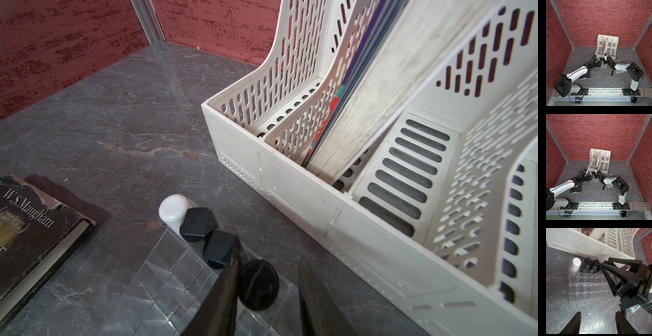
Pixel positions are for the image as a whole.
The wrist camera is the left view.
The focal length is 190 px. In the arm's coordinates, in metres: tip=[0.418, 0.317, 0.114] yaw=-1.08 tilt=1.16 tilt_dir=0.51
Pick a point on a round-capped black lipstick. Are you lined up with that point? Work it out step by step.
Round-capped black lipstick: at (258, 285)
Spot straight below the gripper: (266, 271)
Offset right in the picture ~ -0.002 m
Offset up in the picture ~ -0.007 m
Picture right, in the arm's axes = (cos(yaw), sin(yaw)) = (cos(-1.08), sin(-1.08)) = (0.471, -0.882)
Picture up, in the arm's axes = (-sin(yaw), cos(yaw)) = (0.882, 0.471)
Move = offset right * picture right + offset up * picture up = -0.002 * (0.471, -0.882) + (-0.007) * (0.882, 0.471) = (-0.007, -0.002) m
New position = tip + move = (0.418, 0.317) + (-0.007, -0.002) = (0.411, 0.315) m
Distance to move = sqrt((-0.007)**2 + (-0.002)**2) = 0.007 m
Lined up (within 0.02 m)? 0.007 < 0.02, so yes
